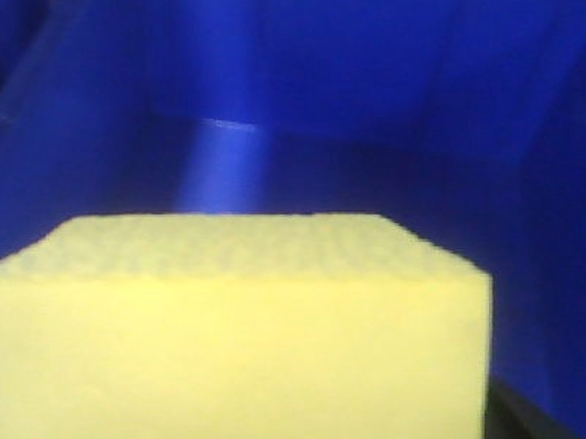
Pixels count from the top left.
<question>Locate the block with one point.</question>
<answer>x=235, y=403</answer>
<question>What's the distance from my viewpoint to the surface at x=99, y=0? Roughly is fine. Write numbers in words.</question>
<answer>forty-three centimetres</answer>
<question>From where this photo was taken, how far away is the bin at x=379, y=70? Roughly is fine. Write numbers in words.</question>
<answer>fifty-four centimetres</answer>
